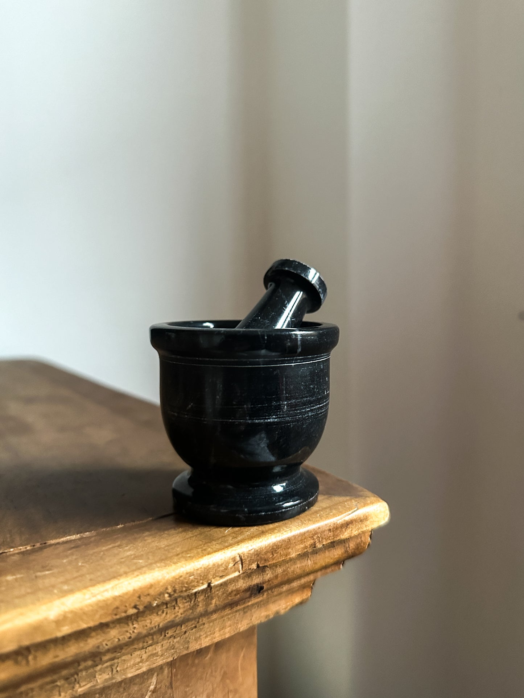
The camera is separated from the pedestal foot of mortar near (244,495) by 393 mm.
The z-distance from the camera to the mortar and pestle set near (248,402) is 380 mm.
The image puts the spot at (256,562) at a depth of 370 mm.
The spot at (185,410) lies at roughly 391 mm from the camera.
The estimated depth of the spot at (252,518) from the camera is 386 mm.
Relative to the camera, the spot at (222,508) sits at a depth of 388 mm.
